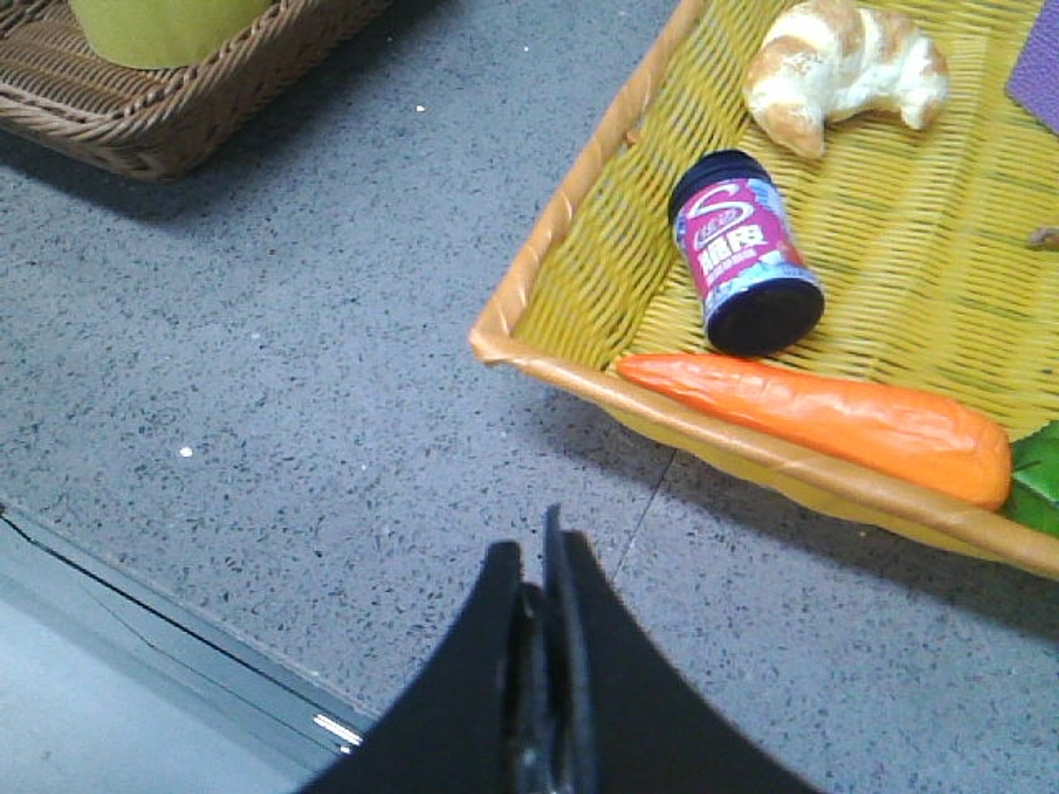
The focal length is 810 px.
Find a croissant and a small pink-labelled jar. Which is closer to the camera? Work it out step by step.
Croissant: at (844, 66), depth ≈ 40.9 cm
Small pink-labelled jar: at (745, 258), depth ≈ 32.1 cm
Comparison: 32.1 < 40.9
Answer: small pink-labelled jar
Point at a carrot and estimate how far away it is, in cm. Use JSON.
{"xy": [821, 416], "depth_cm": 29.3}
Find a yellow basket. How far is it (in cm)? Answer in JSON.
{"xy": [570, 265], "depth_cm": 32.3}
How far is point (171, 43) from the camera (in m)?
0.459
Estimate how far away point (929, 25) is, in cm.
48.0
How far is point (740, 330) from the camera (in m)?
0.329
